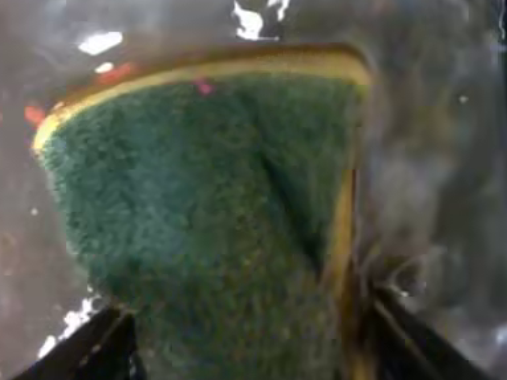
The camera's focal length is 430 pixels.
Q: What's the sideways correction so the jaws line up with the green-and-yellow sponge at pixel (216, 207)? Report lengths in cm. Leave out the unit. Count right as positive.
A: -0.6
